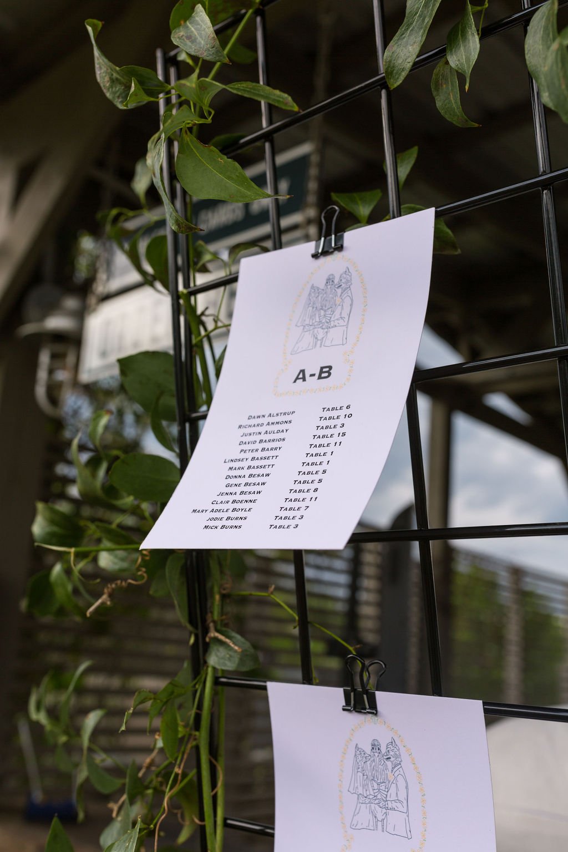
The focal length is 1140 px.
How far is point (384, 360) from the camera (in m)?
0.60
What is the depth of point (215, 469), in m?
0.63
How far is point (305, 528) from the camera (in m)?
0.55
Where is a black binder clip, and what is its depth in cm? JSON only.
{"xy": [364, 692], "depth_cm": 59.6}
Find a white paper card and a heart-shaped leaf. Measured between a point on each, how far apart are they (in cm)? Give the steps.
White paper card: at (305, 394), depth ≈ 62.3 cm
Heart-shaped leaf: at (213, 174), depth ≈ 60.0 cm
Offset across the image ≈ 12.5 cm
Depth offset = 62.3 - 60.0 = 2.3 cm
Straight-line distance = sqrt(offset across the image^2 + depth offset^2) = sqrt(12.5^2 + 2.3^2) = 12.7 cm
